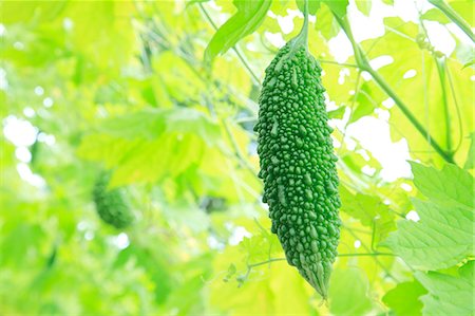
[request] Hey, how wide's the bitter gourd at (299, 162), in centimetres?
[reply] 6.0 centimetres.
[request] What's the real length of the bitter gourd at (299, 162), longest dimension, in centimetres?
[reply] 22.5 centimetres.
